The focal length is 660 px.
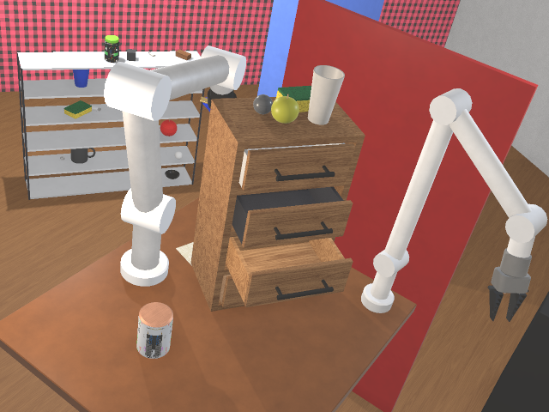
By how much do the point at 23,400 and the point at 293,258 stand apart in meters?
1.231

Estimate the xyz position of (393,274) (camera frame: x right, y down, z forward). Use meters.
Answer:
(0.292, 0.167, 1.618)

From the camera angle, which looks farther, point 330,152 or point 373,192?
point 373,192

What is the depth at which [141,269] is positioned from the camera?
64.36 inches

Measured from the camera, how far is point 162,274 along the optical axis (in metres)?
1.644

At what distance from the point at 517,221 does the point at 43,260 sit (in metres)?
2.072

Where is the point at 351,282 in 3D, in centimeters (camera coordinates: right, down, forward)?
(20.8, 20.8, 178.3)

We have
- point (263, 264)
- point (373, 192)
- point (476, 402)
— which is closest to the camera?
point (263, 264)

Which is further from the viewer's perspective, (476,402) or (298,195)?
(476,402)

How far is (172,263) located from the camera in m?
1.726

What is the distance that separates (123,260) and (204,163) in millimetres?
337

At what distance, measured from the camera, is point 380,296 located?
1.691 m

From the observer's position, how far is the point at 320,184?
4.809ft

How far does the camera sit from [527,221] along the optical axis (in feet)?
4.457

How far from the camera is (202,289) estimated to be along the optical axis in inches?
65.46

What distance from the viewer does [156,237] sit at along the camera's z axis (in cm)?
158.9

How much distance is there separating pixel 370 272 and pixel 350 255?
0.088 meters
